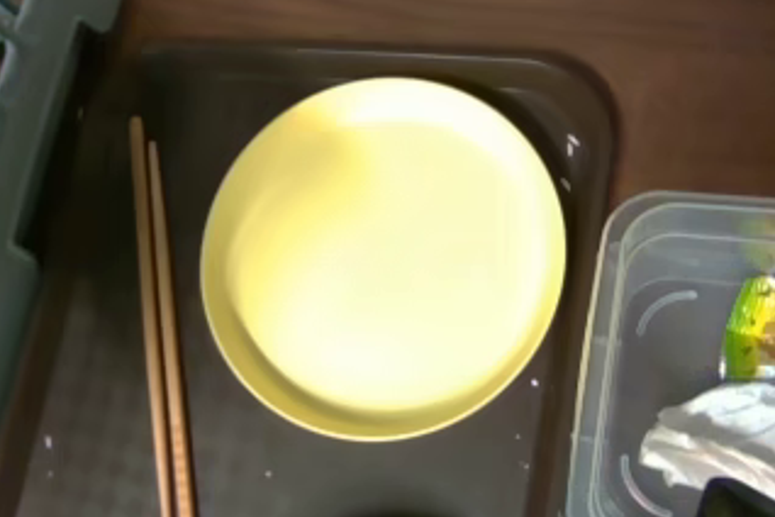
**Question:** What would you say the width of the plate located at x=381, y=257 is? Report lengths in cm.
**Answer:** 18.7 centimetres

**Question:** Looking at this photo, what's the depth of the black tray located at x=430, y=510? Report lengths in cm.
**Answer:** 37.6 centimetres

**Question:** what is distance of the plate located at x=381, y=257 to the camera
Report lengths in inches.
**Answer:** 16.3 inches

